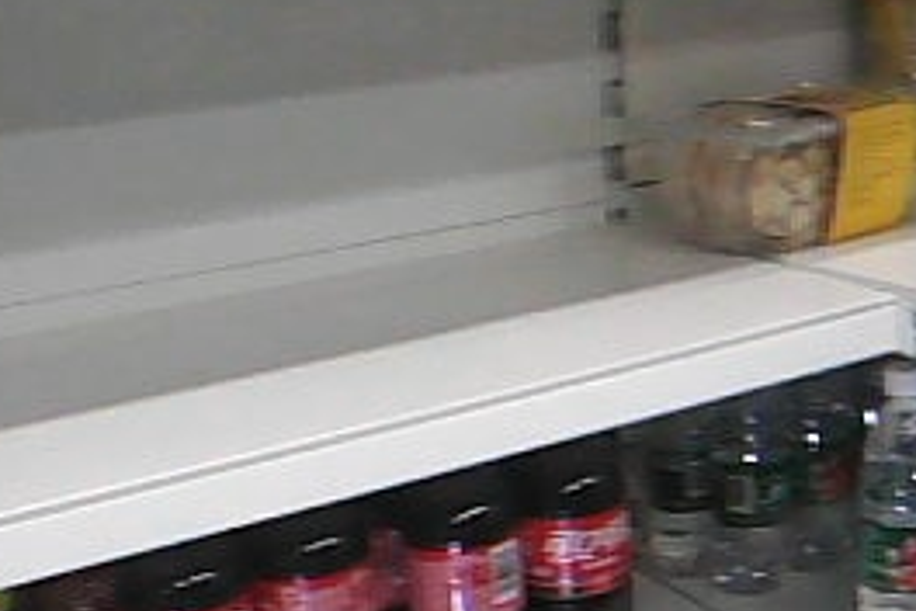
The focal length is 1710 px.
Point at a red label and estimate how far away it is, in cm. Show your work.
Location: (581, 557)
Edges: (524, 564), (633, 547)
Size in the image = sqrt((633 - 524)**2 + (564 - 547)**2) = 110 px
Actual size ~ 7.4 cm
Distance from the camera = focal length * actual size / size in the image = 1710 * 7.4 / 110 = 115.0 cm
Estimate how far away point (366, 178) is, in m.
1.220
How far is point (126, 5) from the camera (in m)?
1.094
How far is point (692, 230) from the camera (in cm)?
123.6
